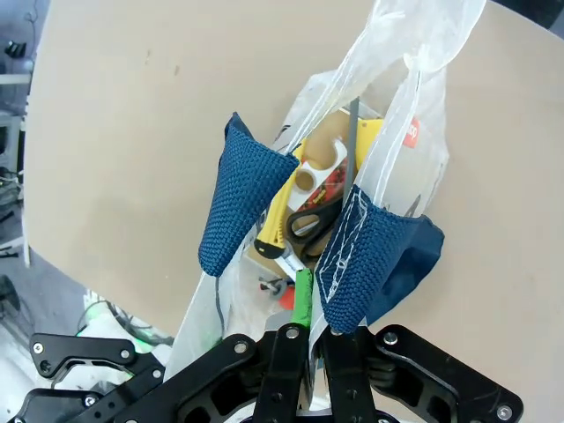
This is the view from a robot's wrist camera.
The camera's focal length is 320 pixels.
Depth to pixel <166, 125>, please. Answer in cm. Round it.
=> 39 cm
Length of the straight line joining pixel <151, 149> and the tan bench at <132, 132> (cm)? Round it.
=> 4 cm
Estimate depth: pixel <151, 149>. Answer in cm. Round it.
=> 40 cm
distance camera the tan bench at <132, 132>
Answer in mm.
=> 407 mm
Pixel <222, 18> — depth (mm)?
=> 336 mm
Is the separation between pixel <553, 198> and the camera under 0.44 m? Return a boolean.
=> true
